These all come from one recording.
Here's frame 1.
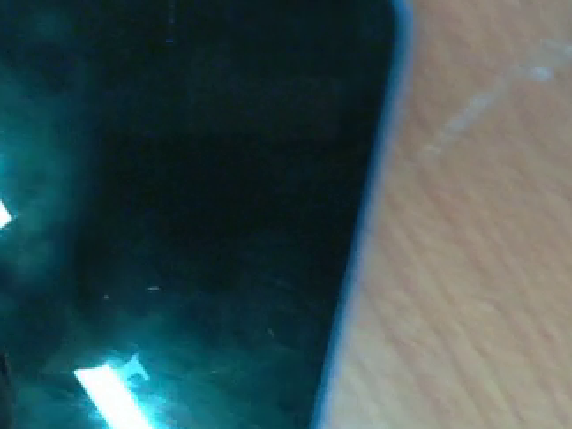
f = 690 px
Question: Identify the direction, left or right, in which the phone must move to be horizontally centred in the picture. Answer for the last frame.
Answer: right

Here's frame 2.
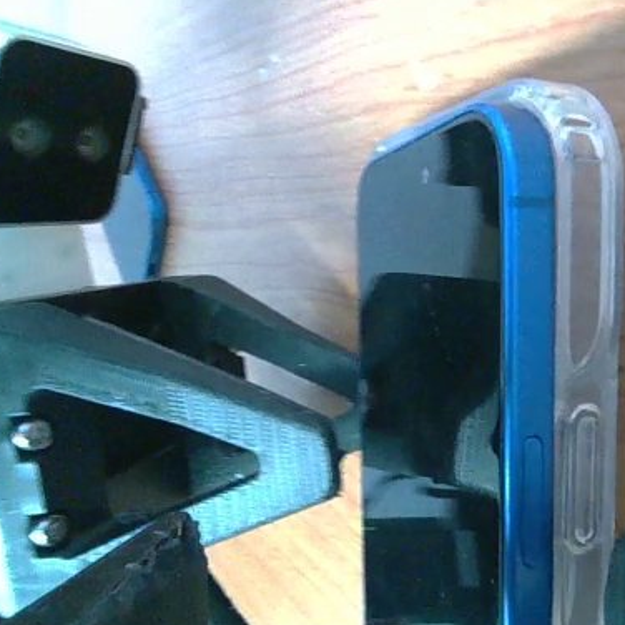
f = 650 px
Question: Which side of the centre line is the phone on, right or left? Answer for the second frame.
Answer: right

